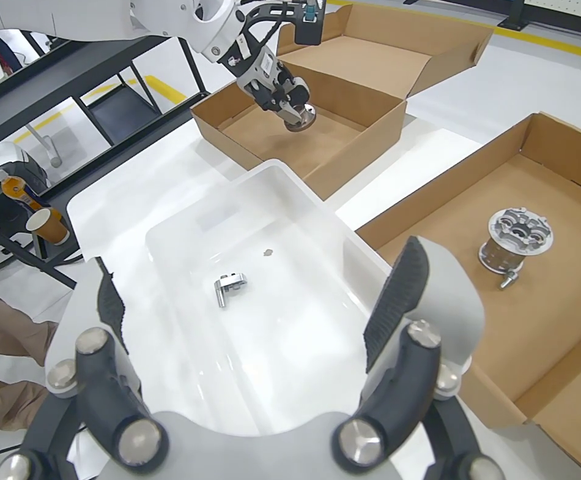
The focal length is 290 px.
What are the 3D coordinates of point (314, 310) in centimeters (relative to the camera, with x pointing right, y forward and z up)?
(2.5, 35.4, -8.4)

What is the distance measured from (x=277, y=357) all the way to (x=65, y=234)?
91.1 centimetres

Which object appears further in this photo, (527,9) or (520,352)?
(527,9)

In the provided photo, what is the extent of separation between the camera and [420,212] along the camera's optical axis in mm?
387

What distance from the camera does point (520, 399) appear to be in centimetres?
27.5

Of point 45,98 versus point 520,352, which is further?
point 45,98

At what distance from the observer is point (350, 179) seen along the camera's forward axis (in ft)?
1.523

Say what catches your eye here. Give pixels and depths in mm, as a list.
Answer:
- bolt (509,279): 331 mm
- flange (304,120): 496 mm
- bracket (229,286): 380 mm
- bin (353,242): 295 mm

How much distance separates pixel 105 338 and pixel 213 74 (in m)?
2.254

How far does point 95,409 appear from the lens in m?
0.061

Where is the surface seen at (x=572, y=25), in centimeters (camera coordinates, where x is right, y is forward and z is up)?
(136.5, 132.3, 102.1)

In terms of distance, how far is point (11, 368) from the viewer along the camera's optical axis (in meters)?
1.145

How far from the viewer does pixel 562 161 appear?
386 millimetres

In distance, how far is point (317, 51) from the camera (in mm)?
578

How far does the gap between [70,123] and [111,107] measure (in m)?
0.721

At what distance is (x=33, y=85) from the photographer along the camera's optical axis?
0.703 meters

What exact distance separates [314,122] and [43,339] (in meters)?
1.151

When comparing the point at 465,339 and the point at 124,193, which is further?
the point at 124,193
